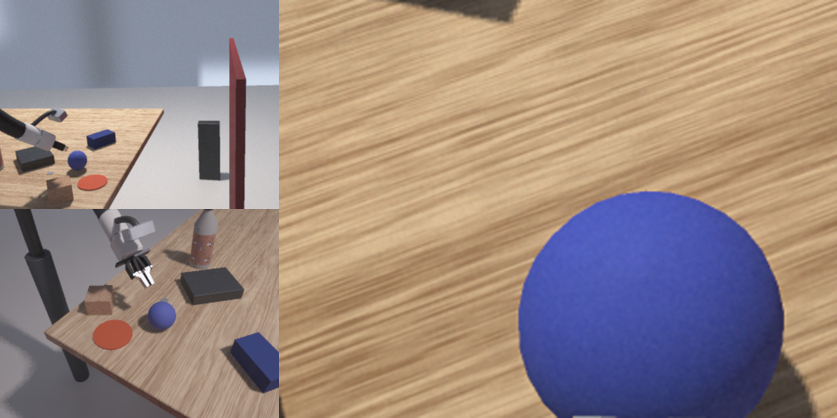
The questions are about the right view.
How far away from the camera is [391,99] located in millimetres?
272

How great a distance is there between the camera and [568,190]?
241 mm

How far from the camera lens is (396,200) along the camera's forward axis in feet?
0.822

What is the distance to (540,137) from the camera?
0.253 m

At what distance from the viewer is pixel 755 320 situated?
15.2 centimetres

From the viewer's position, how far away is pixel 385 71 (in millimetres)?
279
